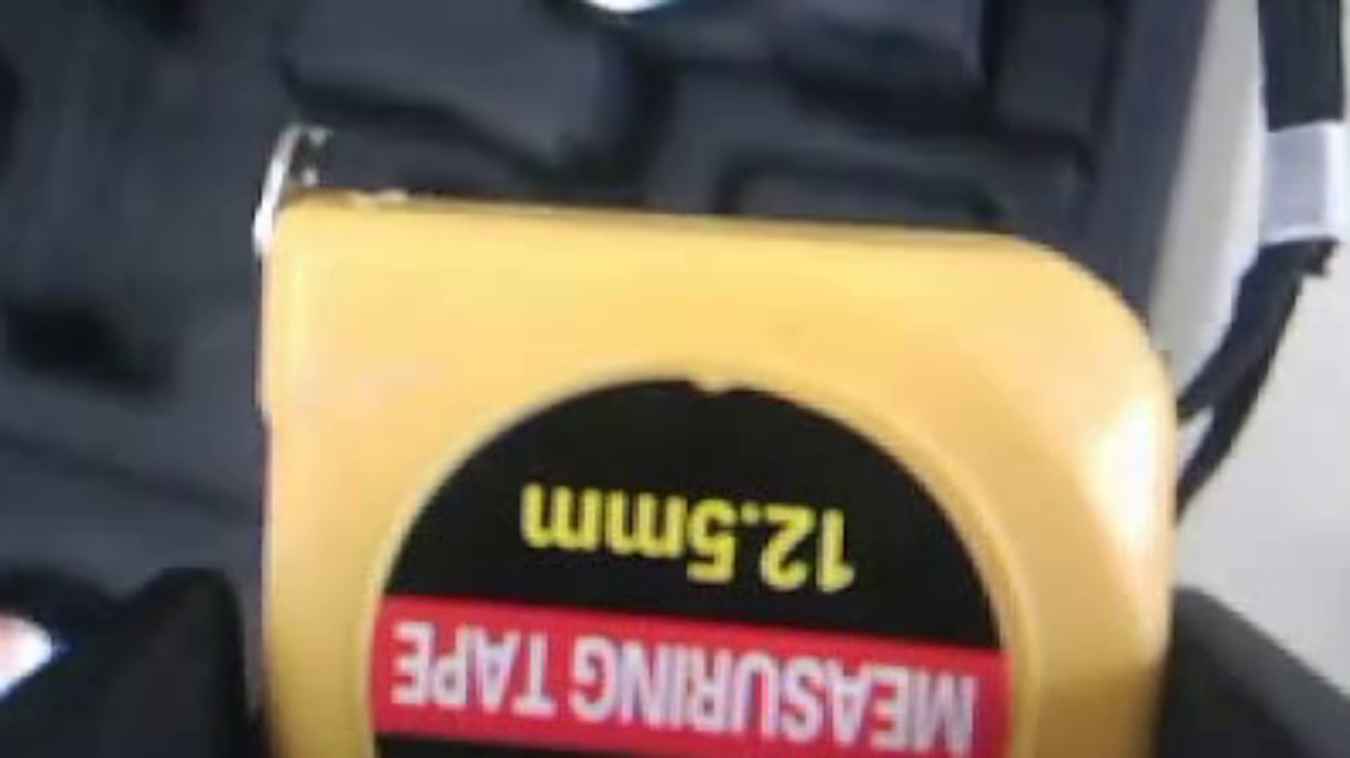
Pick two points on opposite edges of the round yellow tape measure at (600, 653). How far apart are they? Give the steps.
Physical span ≈ 5.7 cm
Edge pixels: (268, 632), (1153, 690)
Apparent span = sqrt((1153 - 268)^2 + (690 - 632)^2) = 887 px
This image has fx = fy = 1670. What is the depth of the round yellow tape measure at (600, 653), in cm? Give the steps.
Depth = focal length * physical span / apparent span = 1670 * 5.7 / 887 = 10.7 cm
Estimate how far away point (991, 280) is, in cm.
10.5
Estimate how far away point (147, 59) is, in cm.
26.7
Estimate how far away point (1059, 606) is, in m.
0.105
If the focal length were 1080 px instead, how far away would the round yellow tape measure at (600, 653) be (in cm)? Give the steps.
Depth = focal length * physical span / apparent span = 1080 * 5.7 / 887 = 6.9 cm
